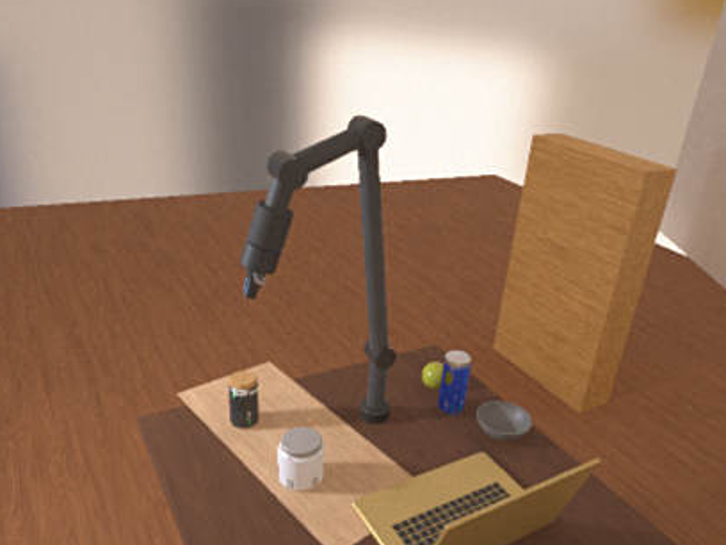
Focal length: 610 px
Prompt: Check whether the laptop near (452, 496) lies at a greater depth than the jar near (454, 382).
A. Yes
B. No
Response: B.

Prompt: Looking at this photo, what's the depth of the bowl near (504, 419)?
A. 146 centimeters
B. 66 centimeters
C. 98 centimeters
Response: A.

Prompt: Which is closer to the camera if you compare the spot at pixel (145, 456) and the spot at pixel (481, 483)?
A. the spot at pixel (145, 456)
B. the spot at pixel (481, 483)
Response: B.

